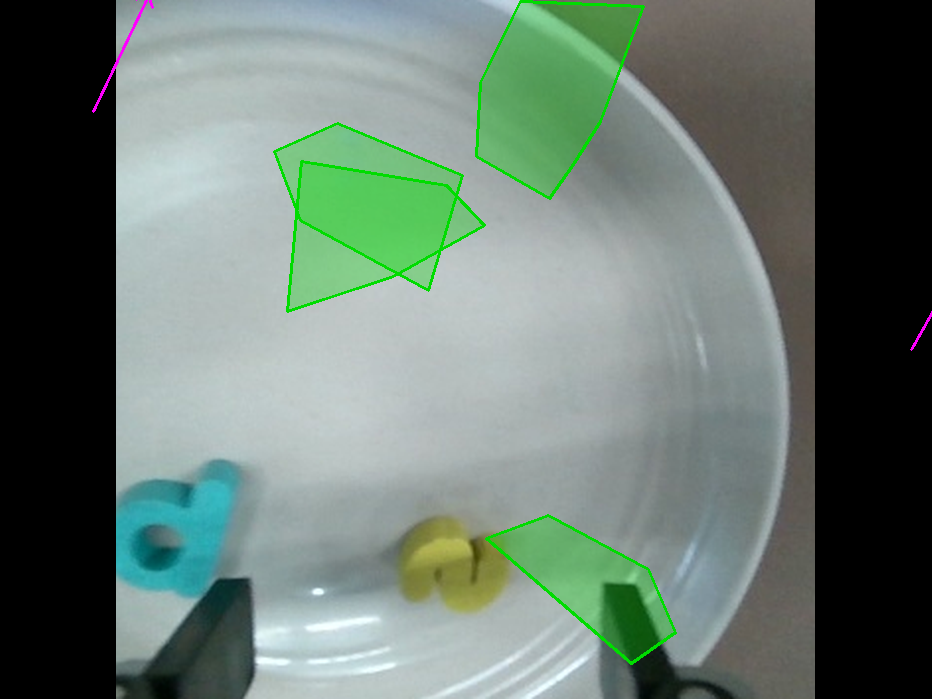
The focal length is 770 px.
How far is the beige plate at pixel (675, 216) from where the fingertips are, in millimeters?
approximately 97 mm
